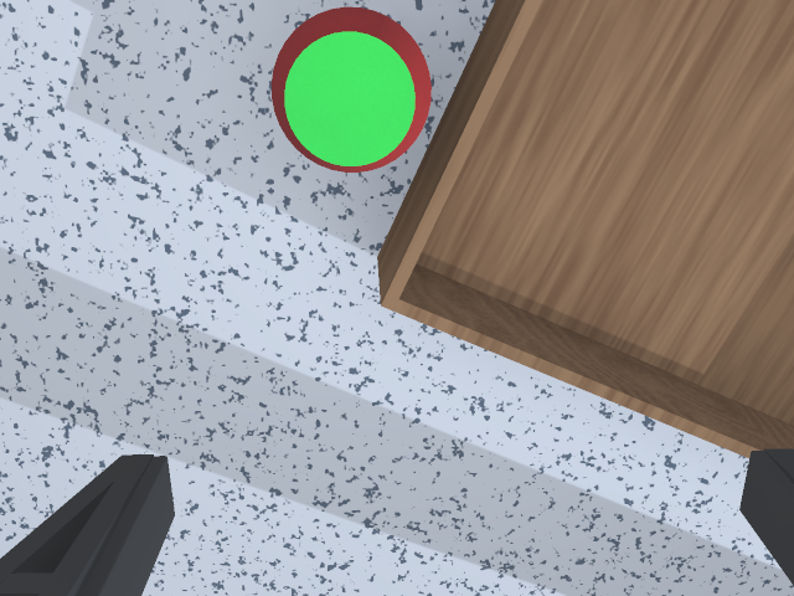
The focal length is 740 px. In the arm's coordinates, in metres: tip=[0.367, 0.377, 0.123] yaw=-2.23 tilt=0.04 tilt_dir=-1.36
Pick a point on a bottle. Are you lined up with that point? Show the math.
Bottle: pixel (351, 90)
Where the gripper would land: (408, 252)
Offset right in the image ≈ -0.016 m
Offset up in the image ≈ 0.050 m
Image right, in the arm's axes = (cos(yaw), sin(yaw)) = (cos(-2.23), sin(-2.23)) = (-0.612, -0.790)
Image up, in the arm's axes = (-sin(yaw), cos(yaw)) = (0.790, -0.612)
Move = offset right × image right + offset up × image up = -0.016 × (-0.612, -0.790) + 0.050 × (0.790, -0.612) = (0.049, -0.018) m
Goal = tip + move = (0.367, 0.377) + (0.049, -0.018) = (0.416, 0.359) m
Length of the move = √(0.049² + (-0.018)²) = 0.052 m
Lined up (within 0.02 m)? 0.052 ≥ 0.02, so no
